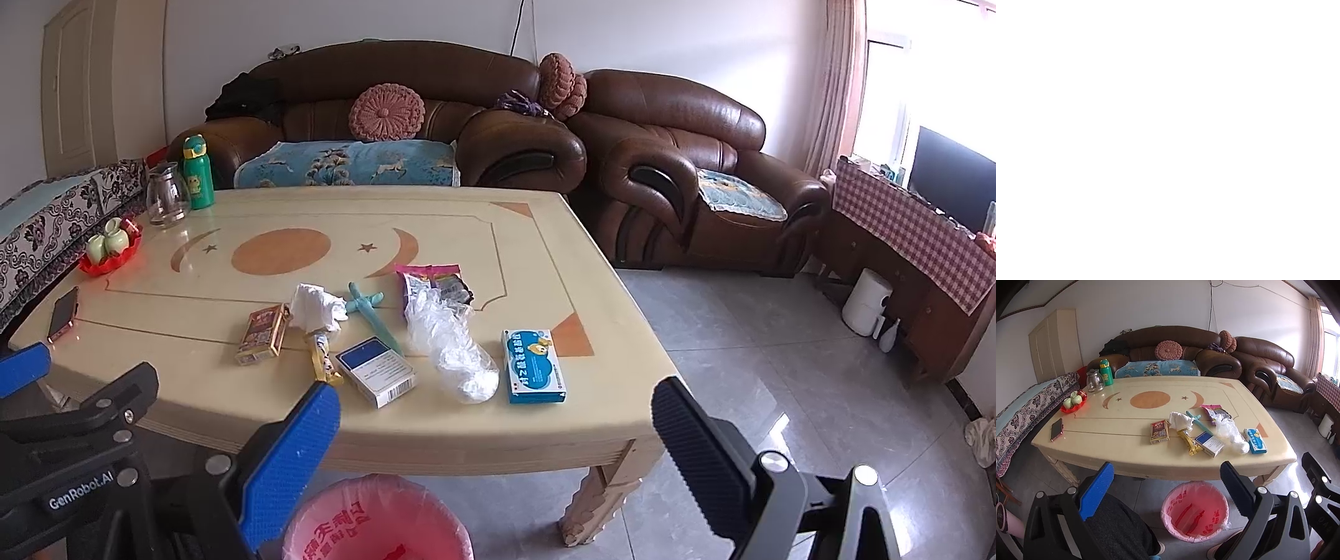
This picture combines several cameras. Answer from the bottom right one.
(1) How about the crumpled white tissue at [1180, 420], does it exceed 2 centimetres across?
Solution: yes
